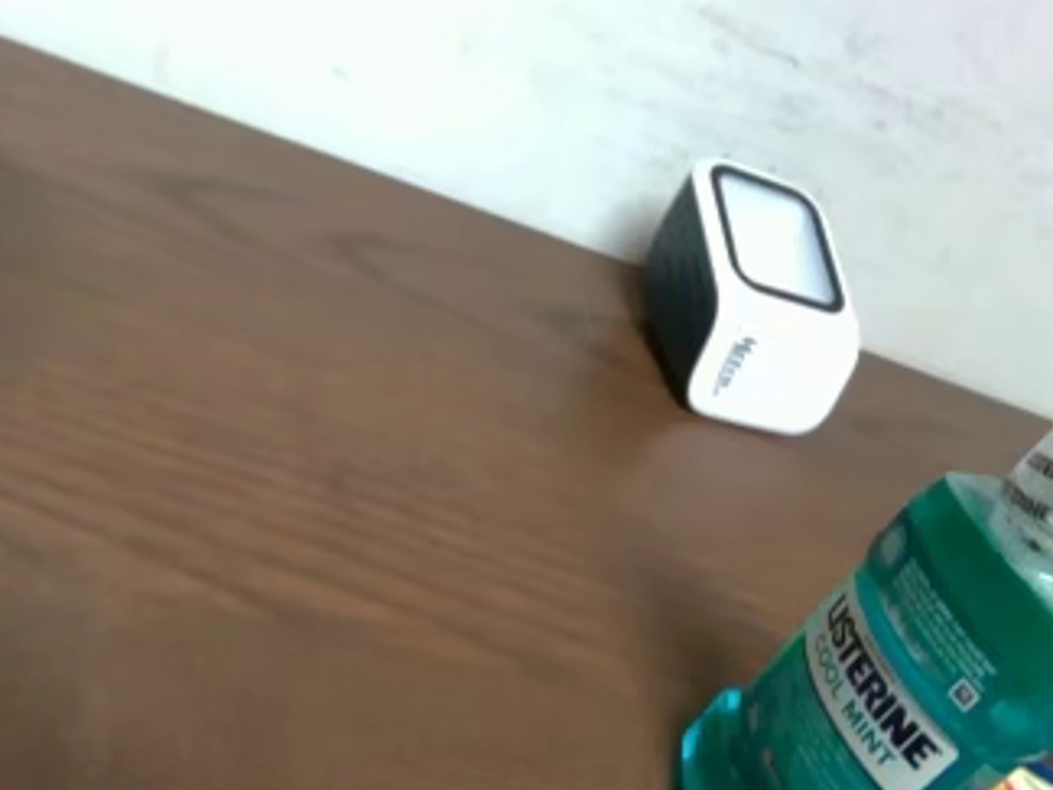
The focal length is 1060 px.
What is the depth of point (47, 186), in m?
0.445
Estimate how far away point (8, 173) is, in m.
0.438
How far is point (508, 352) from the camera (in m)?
0.498
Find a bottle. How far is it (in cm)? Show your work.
Pixel: (953, 661)
Opposite edges: (863, 559), (1051, 748)
Size in the image = √((1051 − 863)² + (748 − 559)²) = 267 px
Physical size ≈ 6.2 cm
Distance from the camera = focal length × physical size ÷ size in the image = 1060 × 6.2 ÷ 267 = 24.6 cm
